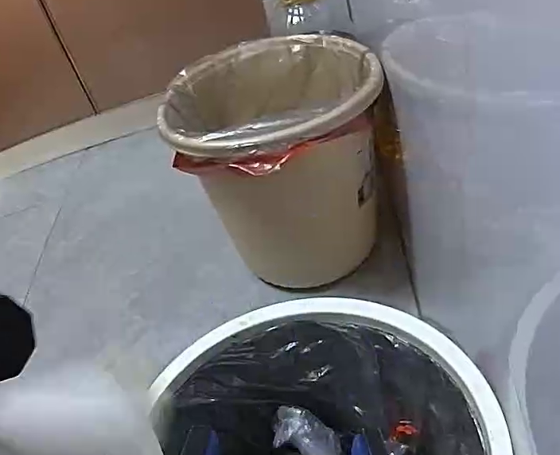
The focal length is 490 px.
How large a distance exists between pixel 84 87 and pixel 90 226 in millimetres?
362

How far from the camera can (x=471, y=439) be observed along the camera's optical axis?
26.4 cm

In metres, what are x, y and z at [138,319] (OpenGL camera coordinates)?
(-0.219, -0.137, -0.728)

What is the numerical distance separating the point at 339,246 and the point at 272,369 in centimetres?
30.5

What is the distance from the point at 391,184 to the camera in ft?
2.231

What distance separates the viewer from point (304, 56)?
66.2 centimetres

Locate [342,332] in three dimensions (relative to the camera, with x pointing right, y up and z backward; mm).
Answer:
(44, -73, -334)

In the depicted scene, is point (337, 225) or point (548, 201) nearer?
point (548, 201)

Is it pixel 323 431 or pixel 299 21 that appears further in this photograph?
pixel 299 21

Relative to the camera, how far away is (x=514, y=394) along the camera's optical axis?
0.800ft

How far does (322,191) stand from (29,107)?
0.888 m

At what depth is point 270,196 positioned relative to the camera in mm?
553

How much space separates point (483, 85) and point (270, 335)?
219 mm

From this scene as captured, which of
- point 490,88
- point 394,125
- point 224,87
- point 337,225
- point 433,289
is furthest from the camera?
point 224,87

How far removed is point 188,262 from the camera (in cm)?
79.2

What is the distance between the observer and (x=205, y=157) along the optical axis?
517 mm

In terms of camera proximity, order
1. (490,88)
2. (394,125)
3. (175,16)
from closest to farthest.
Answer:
(490,88) → (394,125) → (175,16)

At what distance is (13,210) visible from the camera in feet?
3.590

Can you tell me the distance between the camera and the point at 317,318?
0.335 metres

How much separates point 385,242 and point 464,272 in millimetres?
388

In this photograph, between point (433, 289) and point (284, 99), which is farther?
point (284, 99)

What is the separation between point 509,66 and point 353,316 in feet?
0.656

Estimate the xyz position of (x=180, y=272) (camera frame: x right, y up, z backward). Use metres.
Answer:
(-0.159, -0.070, -0.779)
